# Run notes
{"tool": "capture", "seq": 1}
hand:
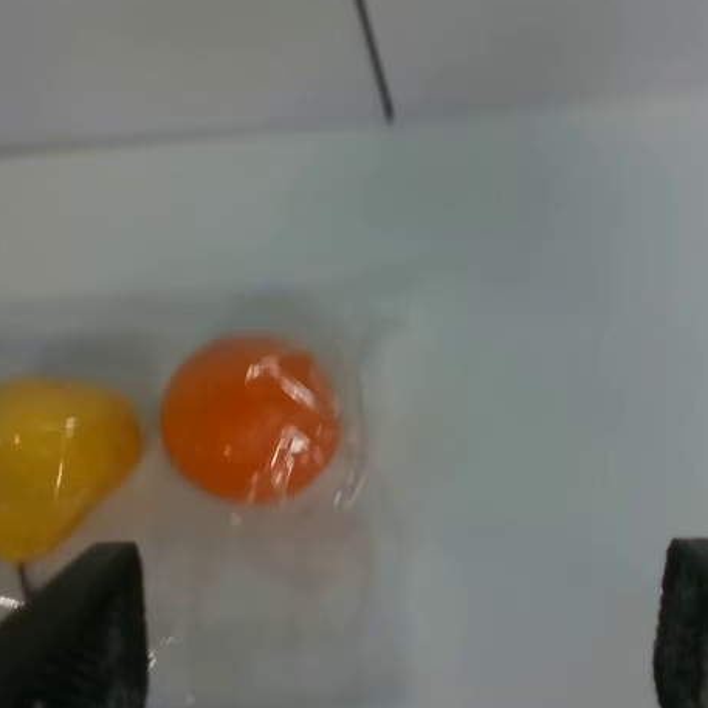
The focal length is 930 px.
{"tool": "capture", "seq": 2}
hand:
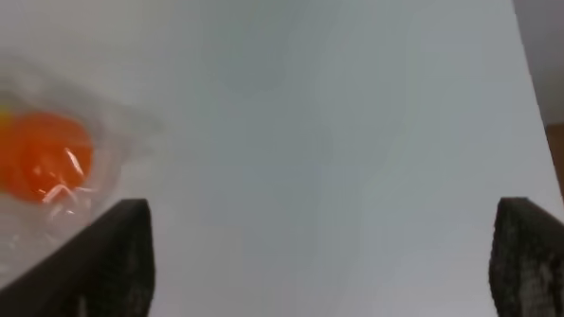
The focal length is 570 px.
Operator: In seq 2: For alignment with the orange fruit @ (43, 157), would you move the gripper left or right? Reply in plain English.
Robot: Left, no doubt.
